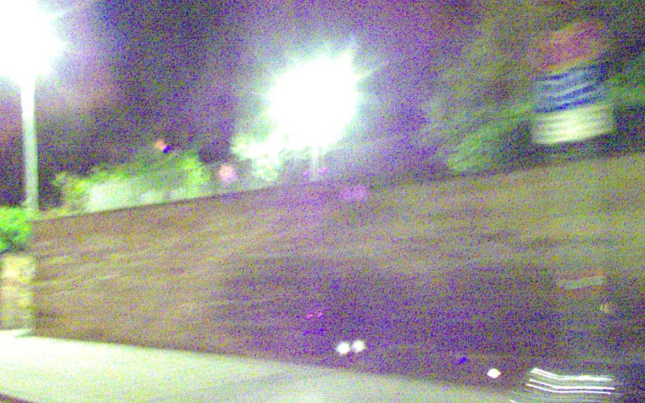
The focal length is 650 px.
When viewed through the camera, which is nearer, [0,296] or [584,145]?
[584,145]

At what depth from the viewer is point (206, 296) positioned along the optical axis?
10.2 meters

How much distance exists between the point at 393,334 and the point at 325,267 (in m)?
1.38

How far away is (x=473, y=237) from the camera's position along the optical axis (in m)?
7.85

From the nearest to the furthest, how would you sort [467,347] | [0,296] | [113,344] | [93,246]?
[467,347], [113,344], [93,246], [0,296]

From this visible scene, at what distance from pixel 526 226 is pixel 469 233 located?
2.25ft

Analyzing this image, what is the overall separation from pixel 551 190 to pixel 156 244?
651 cm

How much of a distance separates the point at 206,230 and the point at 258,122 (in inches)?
354

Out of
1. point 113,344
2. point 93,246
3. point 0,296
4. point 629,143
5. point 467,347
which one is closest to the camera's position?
point 467,347

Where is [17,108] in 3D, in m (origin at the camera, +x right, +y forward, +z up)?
(-11.49, 24.49, 3.39)

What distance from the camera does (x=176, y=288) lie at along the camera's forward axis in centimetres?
1059

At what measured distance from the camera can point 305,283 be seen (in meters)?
9.10

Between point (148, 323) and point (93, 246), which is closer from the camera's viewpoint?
point (148, 323)

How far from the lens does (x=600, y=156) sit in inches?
277

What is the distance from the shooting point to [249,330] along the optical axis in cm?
962

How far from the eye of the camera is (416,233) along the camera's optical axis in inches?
325

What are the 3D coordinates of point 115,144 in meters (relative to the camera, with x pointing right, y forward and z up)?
(-9.10, 28.54, 2.41)

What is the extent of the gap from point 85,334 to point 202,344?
9.60 ft

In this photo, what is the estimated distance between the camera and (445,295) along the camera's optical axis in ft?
25.9

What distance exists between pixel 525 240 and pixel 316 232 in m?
2.92

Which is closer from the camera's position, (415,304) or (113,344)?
(415,304)

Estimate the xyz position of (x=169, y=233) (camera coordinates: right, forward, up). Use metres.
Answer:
(-2.56, 10.77, -0.52)

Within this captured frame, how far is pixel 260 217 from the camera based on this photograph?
975 centimetres
